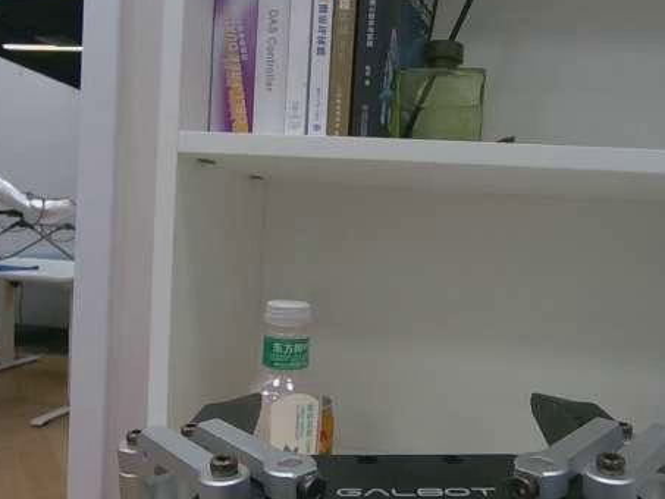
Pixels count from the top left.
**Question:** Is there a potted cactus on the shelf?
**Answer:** No, there is no potted cactus on the shelf.

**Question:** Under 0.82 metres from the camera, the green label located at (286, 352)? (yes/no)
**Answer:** Yes

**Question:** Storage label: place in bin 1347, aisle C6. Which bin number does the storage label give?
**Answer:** Bin 1347

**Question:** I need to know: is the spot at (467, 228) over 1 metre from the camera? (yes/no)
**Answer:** No

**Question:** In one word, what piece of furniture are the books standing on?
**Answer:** Bookshelf

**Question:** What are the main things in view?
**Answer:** Books, a green glass bottle, a plastic drink bottle, white shelves and a gripper

